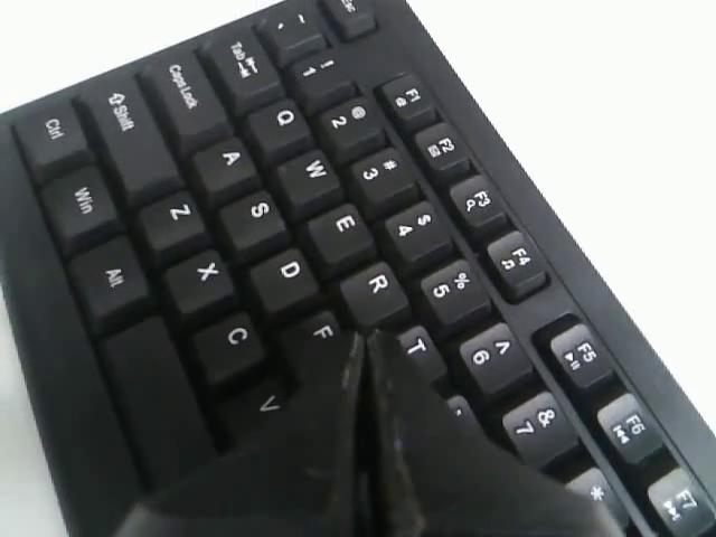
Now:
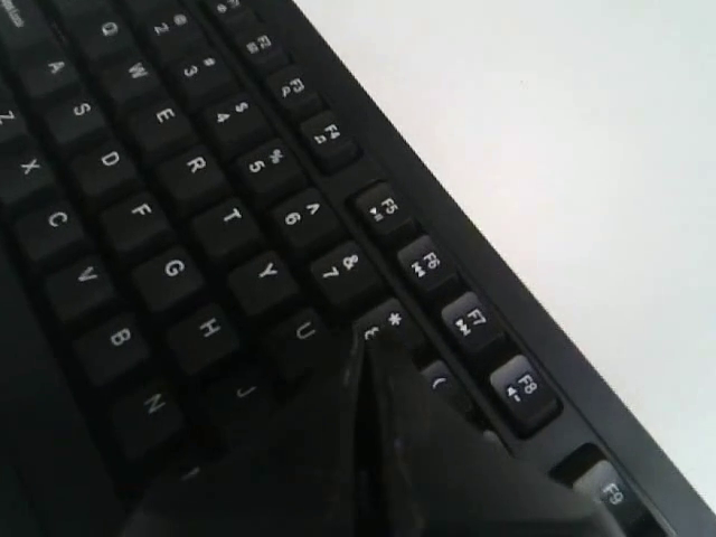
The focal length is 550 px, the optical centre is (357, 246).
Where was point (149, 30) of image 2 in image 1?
[326, 126]
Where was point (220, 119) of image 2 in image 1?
[402, 233]
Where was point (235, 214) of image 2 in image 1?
[420, 345]
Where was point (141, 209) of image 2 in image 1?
[322, 332]
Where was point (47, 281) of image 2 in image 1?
[228, 407]
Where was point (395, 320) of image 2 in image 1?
[598, 492]
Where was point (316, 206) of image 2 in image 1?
[505, 344]
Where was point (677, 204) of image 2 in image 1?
out of view
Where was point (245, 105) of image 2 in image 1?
[427, 219]
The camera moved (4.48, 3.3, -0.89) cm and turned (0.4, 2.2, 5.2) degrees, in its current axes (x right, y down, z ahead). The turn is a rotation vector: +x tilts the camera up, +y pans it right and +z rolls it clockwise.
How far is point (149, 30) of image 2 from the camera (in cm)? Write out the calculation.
In image 1: (326, 126)
Lens distortion: small
With the camera's turn undone = (326, 126) rotated by (-0.4, -2.2, -5.2) degrees = (294, 134)
Parallax in x = 294 - 149 = 145 px
Pixels from centre = 294 - 357 = -63 px
Depth = (focal length · move right - pixels from centre · move ahead) / parallax = (550 · 4.48 - (-63) · (-0.89)) / 145 = (2464 - 56.07) / 145 = 2407.93 / 145 = 16.6 cm
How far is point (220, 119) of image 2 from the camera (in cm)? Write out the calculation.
In image 1: (402, 233)
Lens distortion: small
With the camera's turn undone = (402, 233) rotated by (-0.4, -2.2, -5.2) degrees = (380, 234)
Parallax in x = 380 - 220 = 160 px
Pixels from centre = 380 - 357 = 23 px
Depth = (focal length · move right - pixels from centre · move ahead) / parallax = (550 · 4.48 - 23 · (-0.89)) / 160 = (2464 - (-20.47)) / 160 = 2484.47 / 160 = 15.5 cm
